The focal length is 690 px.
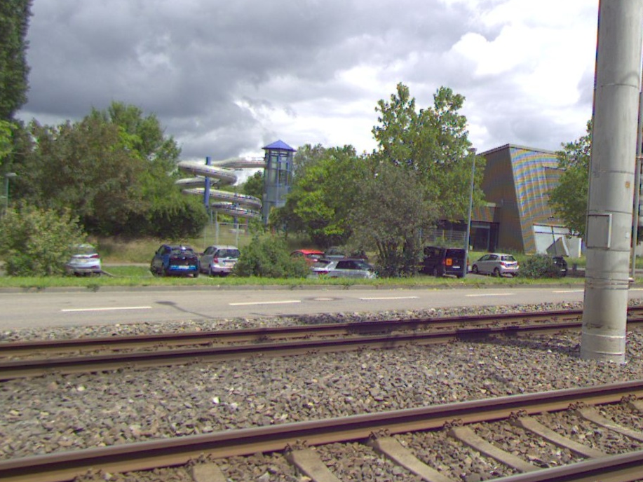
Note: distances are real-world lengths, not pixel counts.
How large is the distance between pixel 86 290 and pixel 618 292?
11695mm

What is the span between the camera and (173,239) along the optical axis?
146 feet

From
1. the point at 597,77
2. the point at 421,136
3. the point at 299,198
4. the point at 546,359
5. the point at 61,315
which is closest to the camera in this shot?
the point at 546,359

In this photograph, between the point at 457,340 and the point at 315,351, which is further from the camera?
the point at 457,340

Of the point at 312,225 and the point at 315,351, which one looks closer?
the point at 315,351

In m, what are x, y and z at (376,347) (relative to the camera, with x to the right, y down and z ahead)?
(0.63, 1.14, 7.72)

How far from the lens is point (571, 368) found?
700 cm

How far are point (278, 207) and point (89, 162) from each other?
47.7 feet

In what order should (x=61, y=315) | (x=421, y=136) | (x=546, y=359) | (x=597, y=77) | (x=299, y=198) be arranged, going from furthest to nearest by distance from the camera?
(x=299, y=198) > (x=421, y=136) > (x=61, y=315) > (x=597, y=77) > (x=546, y=359)

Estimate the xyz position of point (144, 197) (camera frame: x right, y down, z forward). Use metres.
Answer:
(-10.52, -2.53, 43.92)

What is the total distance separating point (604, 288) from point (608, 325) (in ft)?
1.35

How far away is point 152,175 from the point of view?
170ft

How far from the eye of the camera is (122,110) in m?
81.2

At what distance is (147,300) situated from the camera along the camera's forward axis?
13.6 metres

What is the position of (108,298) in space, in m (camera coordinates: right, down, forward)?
(-3.99, 1.06, 13.91)

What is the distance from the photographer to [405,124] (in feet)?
134

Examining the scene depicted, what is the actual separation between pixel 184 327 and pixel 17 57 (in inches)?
1874

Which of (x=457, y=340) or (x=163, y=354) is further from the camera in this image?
(x=457, y=340)

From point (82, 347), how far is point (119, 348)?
0.40m

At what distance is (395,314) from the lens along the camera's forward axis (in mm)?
10188

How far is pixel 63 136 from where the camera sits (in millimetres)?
40493

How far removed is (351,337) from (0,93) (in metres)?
48.7

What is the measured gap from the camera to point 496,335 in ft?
28.3
